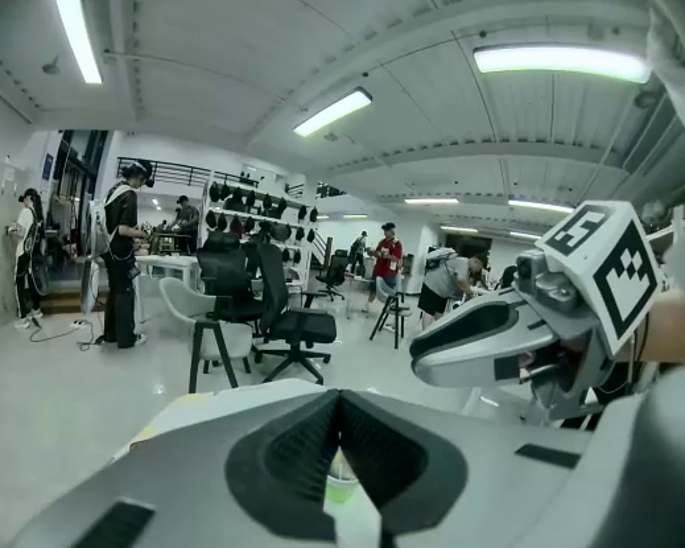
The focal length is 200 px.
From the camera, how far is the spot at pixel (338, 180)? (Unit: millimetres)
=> About 4281mm from the camera.
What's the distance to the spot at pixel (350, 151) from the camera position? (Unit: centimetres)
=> Approximately 325.2cm.
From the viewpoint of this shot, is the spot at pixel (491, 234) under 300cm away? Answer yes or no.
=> No.
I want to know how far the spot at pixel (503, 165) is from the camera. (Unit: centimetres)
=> The spot at pixel (503, 165) sits about 247.6cm away.
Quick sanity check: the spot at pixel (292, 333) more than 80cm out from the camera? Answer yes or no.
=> Yes.
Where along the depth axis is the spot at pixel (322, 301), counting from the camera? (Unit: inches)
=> The depth is 150.8in.
